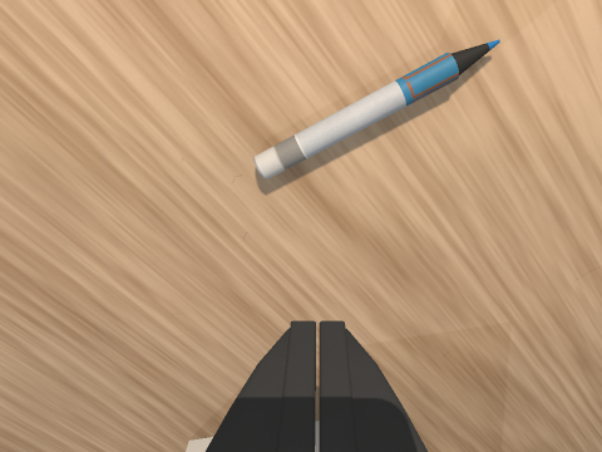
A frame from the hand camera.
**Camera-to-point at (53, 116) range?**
The depth is 14.9 cm.

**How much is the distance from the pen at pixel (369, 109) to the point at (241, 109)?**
~5.1 cm

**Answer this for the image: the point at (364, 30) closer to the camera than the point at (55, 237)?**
yes

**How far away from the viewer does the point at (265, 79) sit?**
About 14.4 cm.

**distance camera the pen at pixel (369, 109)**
Maybe 13.8 cm.

